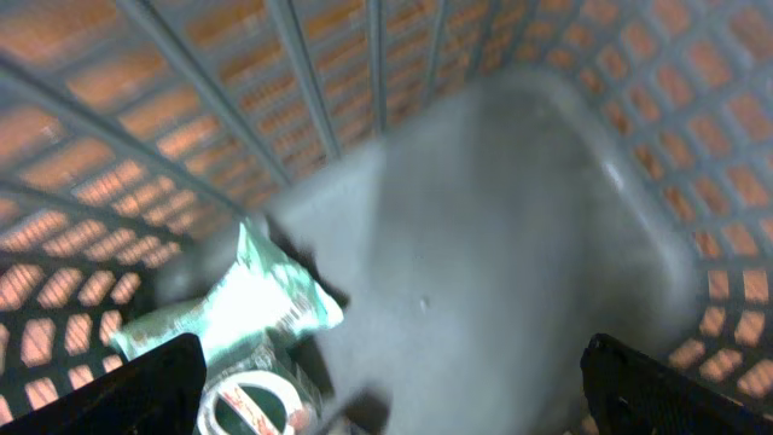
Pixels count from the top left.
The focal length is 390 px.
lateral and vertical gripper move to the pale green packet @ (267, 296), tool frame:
left 71 millimetres, down 69 millimetres
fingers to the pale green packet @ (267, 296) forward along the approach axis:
114 millimetres
